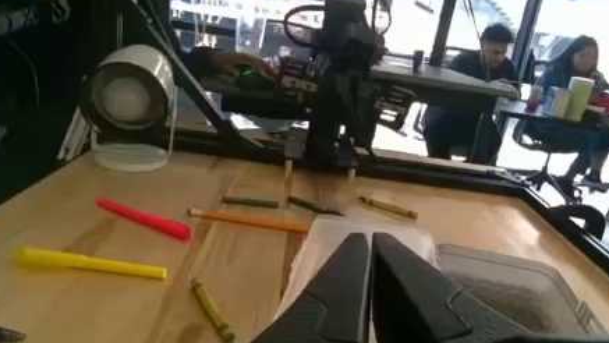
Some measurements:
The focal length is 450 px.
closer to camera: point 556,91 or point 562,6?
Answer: point 556,91
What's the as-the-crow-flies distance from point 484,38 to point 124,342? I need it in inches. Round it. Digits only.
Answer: 132
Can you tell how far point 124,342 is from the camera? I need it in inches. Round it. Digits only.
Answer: 13
